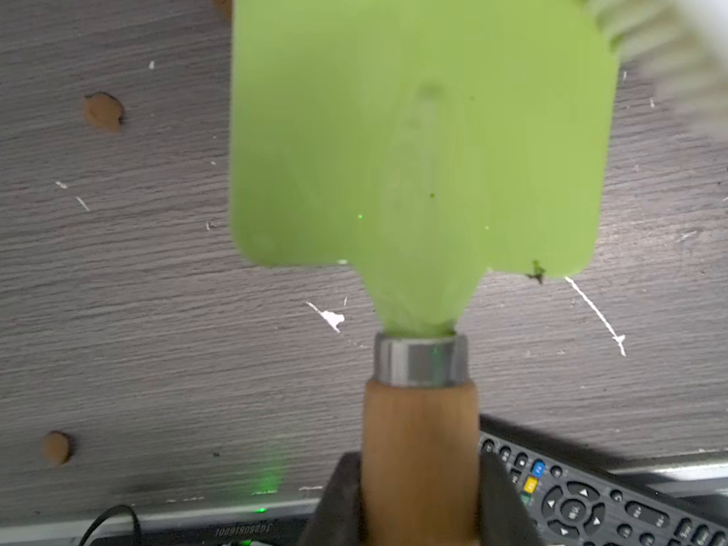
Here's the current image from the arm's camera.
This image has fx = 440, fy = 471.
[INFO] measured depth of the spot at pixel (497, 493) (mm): 80
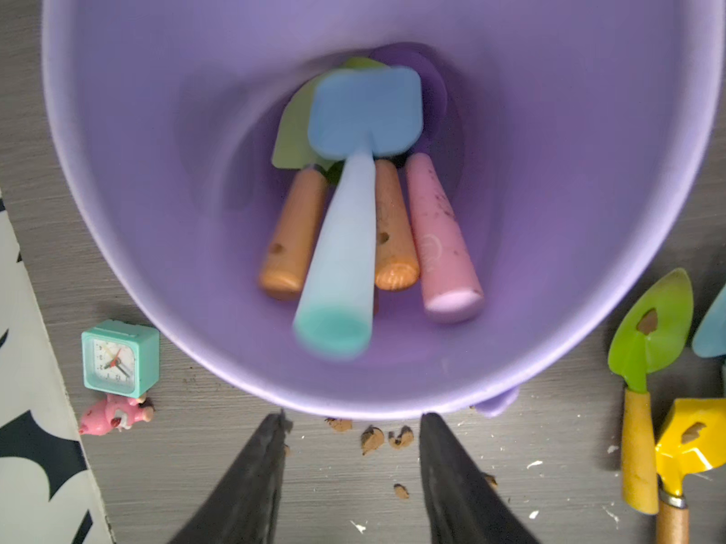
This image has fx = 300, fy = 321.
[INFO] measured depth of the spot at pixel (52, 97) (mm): 91
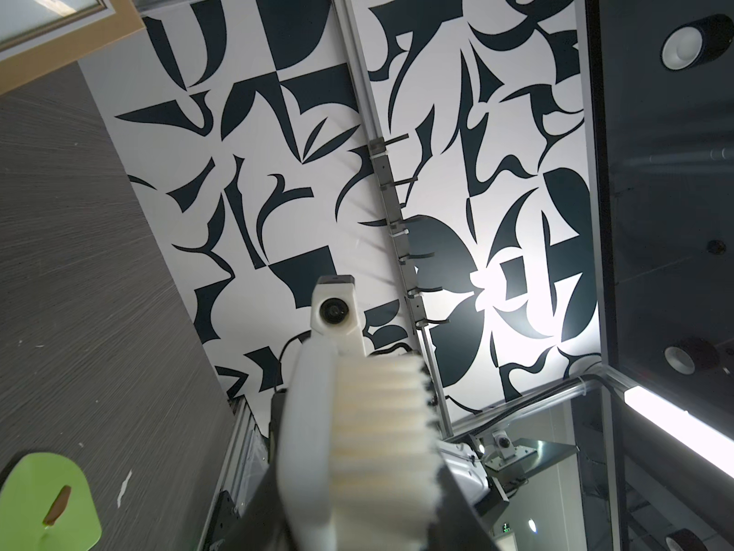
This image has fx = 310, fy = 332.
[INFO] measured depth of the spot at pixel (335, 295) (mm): 223
